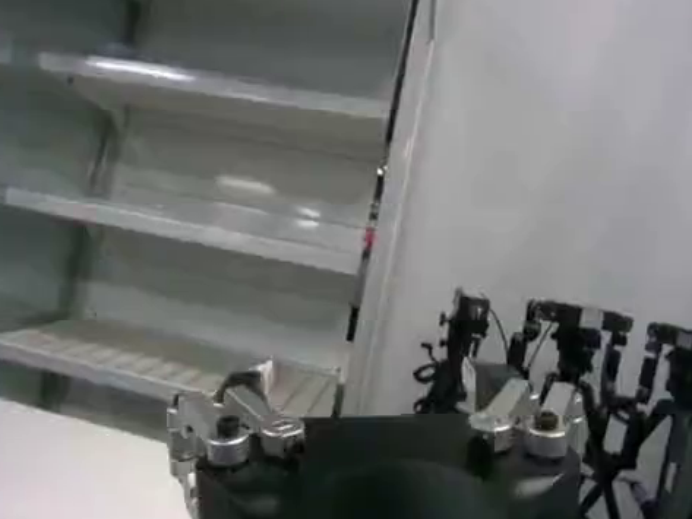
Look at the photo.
Looking at this photo, what's the depth of point column 464, row 91? 1.56 metres
Who's farther from the camera here, point column 588, row 247 or point column 183, row 79? Point column 588, row 247
distance camera point column 452, row 341 1.15 metres
